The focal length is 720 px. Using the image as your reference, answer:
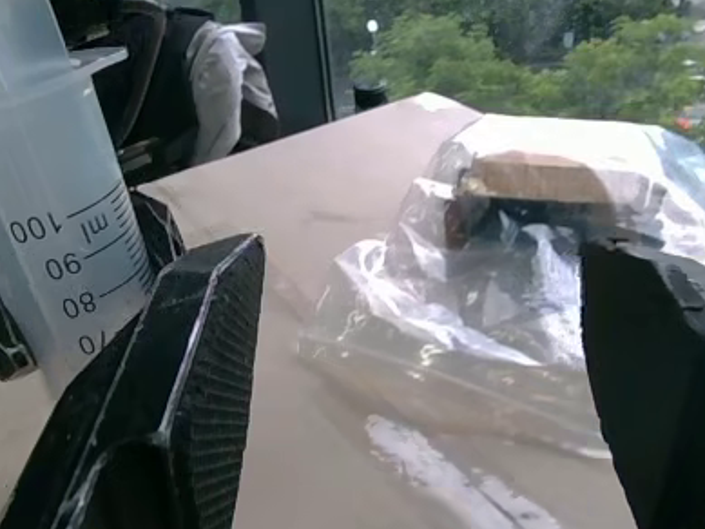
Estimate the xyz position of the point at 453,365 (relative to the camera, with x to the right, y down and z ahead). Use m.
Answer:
(0.058, 0.058, 0.419)

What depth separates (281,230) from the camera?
57.4cm

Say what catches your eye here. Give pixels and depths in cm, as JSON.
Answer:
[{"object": "syringe", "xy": [20, 153], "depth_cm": 18.7}]

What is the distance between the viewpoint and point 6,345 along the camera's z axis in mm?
220

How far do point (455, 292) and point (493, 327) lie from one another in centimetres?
3.6

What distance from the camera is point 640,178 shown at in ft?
1.496

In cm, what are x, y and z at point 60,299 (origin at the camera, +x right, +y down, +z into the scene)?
(-8.5, 1.0, 20.8)

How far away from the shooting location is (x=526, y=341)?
1.363 ft

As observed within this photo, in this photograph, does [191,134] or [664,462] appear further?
[191,134]

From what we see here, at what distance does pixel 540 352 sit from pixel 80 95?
0.970ft

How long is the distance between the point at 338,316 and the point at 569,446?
16.9cm

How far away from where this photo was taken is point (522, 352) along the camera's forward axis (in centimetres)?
41.2

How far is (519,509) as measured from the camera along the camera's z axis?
34.4 centimetres

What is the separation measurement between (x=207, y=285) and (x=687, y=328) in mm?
49

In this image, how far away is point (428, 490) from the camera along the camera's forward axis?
36.2 centimetres

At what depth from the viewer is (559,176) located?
0.481 meters

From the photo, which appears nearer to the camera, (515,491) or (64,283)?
(64,283)

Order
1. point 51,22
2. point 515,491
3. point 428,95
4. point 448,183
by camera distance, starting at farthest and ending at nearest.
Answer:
point 428,95
point 448,183
point 515,491
point 51,22
